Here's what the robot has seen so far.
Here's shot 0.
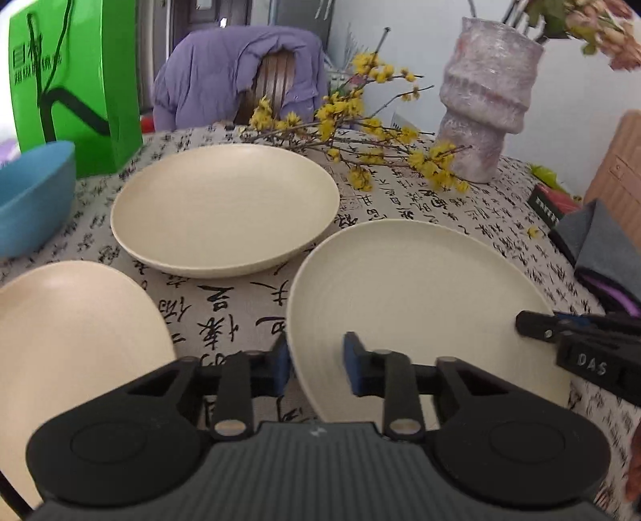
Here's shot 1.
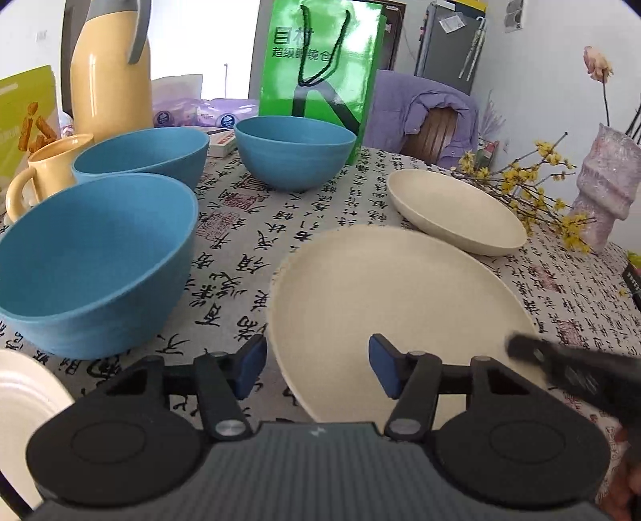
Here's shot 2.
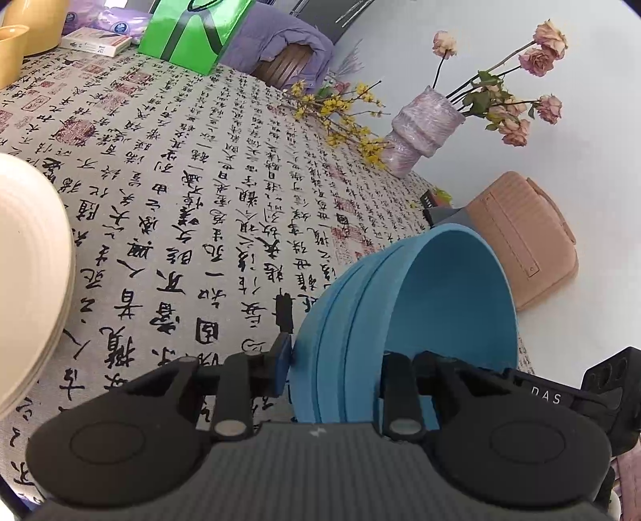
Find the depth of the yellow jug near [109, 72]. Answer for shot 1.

272 mm.

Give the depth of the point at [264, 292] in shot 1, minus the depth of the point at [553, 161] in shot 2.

-418 mm.

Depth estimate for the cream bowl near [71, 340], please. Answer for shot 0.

143 mm.

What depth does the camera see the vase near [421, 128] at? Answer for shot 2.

617 mm.

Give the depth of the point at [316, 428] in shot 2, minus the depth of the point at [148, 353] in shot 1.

-99 mm.

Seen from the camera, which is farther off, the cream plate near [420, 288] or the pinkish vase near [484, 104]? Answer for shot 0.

The pinkish vase.

